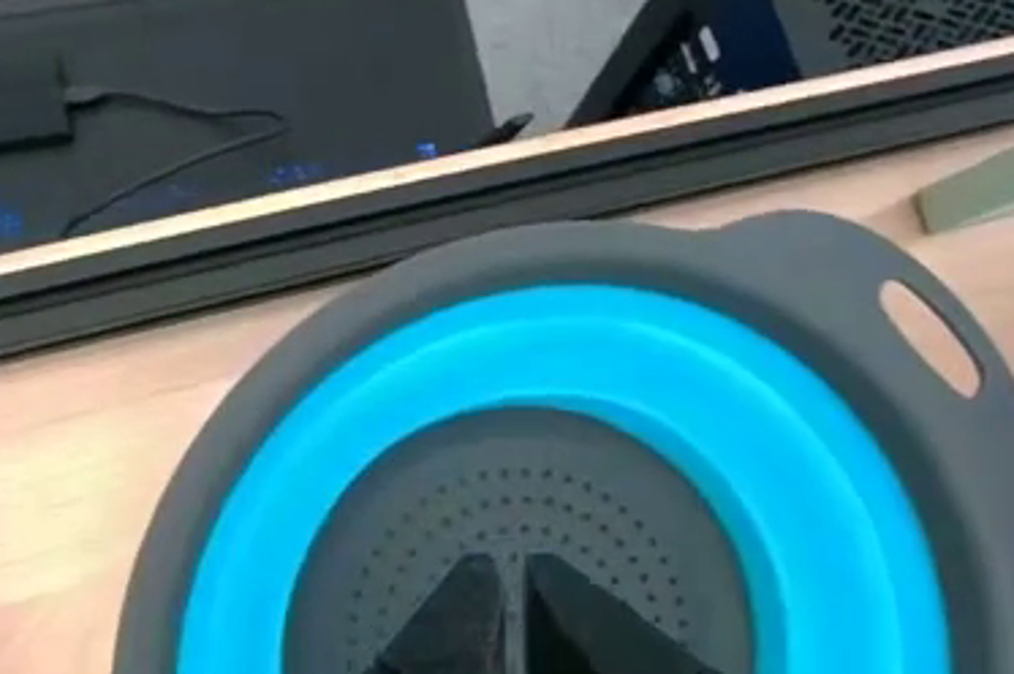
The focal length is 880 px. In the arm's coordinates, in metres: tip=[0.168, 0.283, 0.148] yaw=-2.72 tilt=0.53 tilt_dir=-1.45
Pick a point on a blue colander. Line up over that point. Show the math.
Blue colander: pixel (360, 501)
Going straight down, the gripper lands at: (377, 575)
Offset right in the picture ≈ -0.006 m
Offset up in the picture ≈ 0.020 m
Picture right, in the arm's axes = (cos(yaw), sin(yaw)) = (cos(-2.72), sin(-2.72)) = (-0.912, -0.409)
Picture up, in the arm's axes = (-sin(yaw), cos(yaw)) = (0.409, -0.912)
Move = offset right × picture right + offset up × picture up = -0.006 × (-0.912, -0.409) + 0.020 × (0.409, -0.912) = (0.014, -0.016) m
New position = tip + move = (0.168, 0.283) + (0.014, -0.016) = (0.182, 0.267) m
Distance to move = √(0.014² + (-0.016)²) = 0.021 m
Lined up before the move (within 0.02 m)? 0.021 ≥ 0.02, so no
